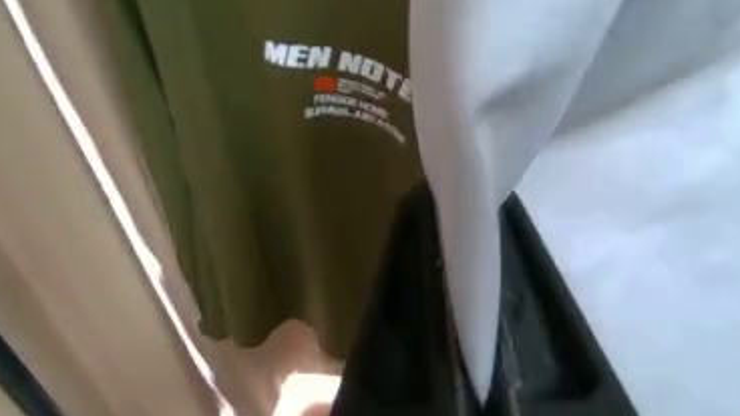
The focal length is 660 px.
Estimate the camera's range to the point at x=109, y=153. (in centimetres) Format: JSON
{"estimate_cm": 66.7}
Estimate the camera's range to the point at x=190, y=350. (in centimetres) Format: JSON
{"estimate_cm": 86.8}
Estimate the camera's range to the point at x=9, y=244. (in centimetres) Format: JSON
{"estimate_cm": 65.1}
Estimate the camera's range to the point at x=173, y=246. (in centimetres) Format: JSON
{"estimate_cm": 76.1}
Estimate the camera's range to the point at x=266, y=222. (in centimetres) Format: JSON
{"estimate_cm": 68.0}
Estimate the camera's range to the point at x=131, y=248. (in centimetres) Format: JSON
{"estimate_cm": 73.6}
